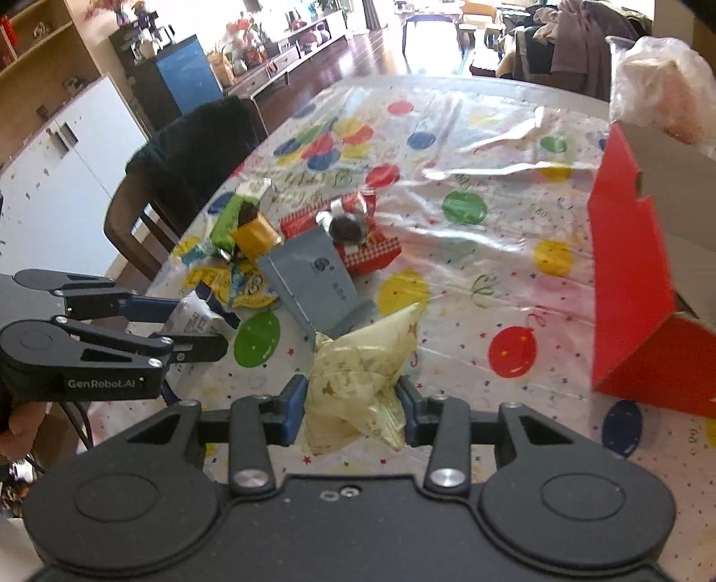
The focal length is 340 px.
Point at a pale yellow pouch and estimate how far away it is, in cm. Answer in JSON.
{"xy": [351, 401], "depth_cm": 11.6}
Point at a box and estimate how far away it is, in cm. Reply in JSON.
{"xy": [637, 292], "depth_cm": 14.6}
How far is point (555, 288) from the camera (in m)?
0.241
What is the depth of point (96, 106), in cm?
115.7
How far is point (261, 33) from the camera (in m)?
2.260
